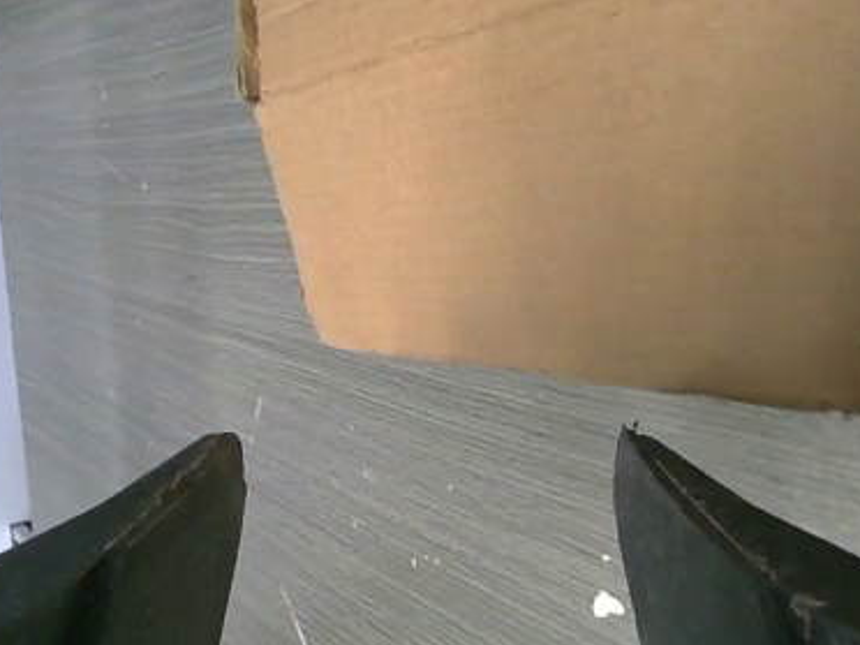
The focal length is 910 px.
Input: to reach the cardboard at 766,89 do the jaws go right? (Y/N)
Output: Y
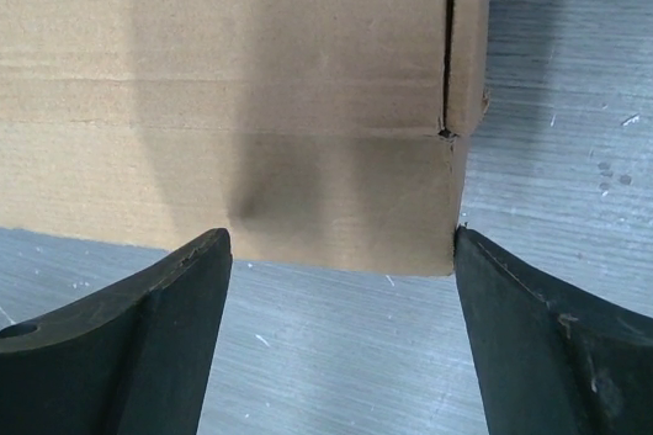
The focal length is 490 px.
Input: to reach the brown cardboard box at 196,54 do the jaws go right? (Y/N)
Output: N
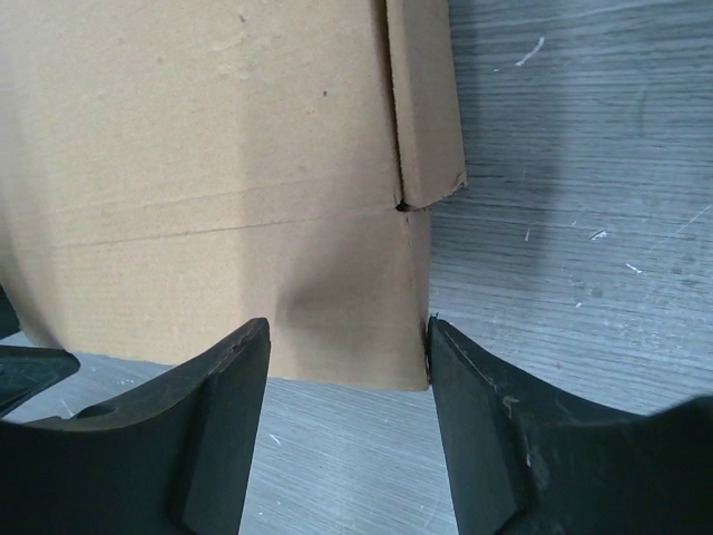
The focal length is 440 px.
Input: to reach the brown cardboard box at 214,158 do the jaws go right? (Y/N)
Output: N
